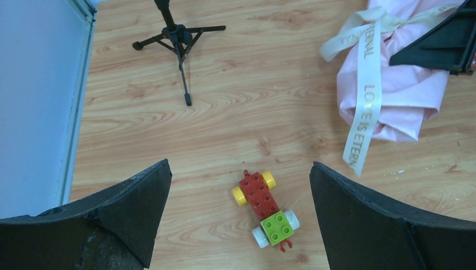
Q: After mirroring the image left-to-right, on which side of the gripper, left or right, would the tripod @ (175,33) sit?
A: right
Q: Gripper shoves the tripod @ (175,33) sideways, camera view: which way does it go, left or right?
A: left
